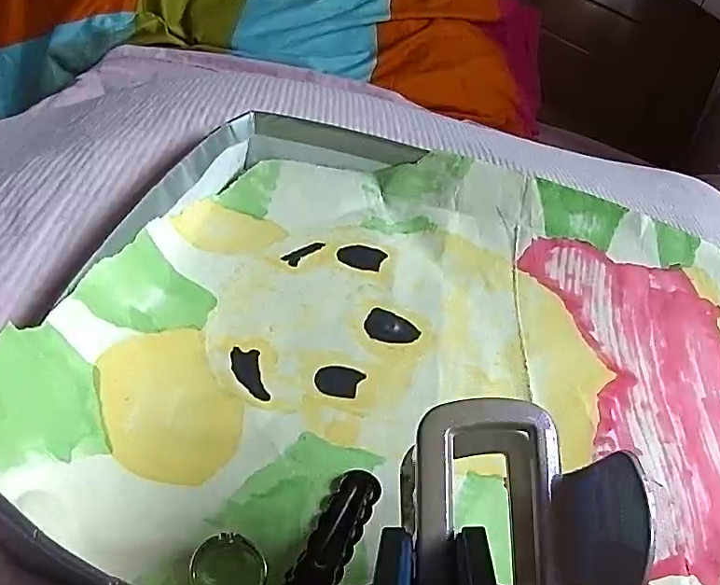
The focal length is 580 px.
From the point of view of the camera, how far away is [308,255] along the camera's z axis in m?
0.26

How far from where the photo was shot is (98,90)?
737 mm

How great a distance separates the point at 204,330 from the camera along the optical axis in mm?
206

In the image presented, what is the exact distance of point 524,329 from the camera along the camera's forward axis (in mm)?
256

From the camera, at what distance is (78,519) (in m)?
0.13

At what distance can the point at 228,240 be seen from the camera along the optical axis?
0.25 metres

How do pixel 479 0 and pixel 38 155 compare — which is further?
pixel 479 0

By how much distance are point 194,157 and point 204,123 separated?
0.07 meters

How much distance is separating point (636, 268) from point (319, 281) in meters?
0.18

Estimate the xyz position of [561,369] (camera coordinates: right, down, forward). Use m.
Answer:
(0.088, 0.033, 0.240)

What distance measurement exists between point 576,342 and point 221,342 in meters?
0.16

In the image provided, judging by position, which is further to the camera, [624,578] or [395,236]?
[395,236]

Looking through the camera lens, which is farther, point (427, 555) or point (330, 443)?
point (330, 443)

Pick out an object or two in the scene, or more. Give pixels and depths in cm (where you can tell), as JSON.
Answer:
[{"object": "black hair clip", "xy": [328, 543], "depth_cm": 14.6}, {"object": "silver ring", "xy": [228, 570]}]

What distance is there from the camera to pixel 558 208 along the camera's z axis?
30.4cm

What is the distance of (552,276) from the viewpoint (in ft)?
0.94

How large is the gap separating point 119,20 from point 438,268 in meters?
0.98

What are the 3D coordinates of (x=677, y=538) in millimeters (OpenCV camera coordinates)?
(118, 89, 176)
